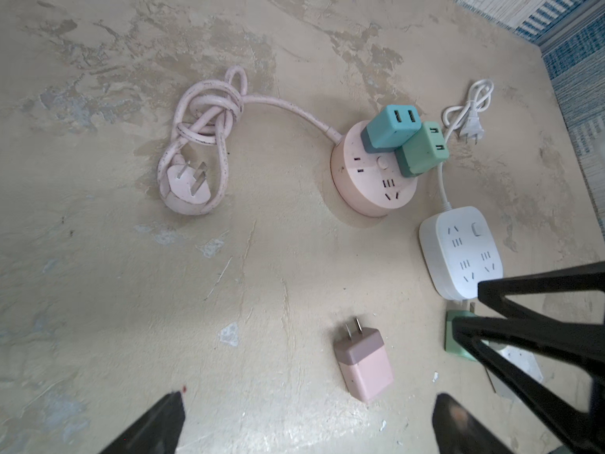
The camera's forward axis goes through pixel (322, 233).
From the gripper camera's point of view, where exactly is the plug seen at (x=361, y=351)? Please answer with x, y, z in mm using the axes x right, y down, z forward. [46, 101, 232]
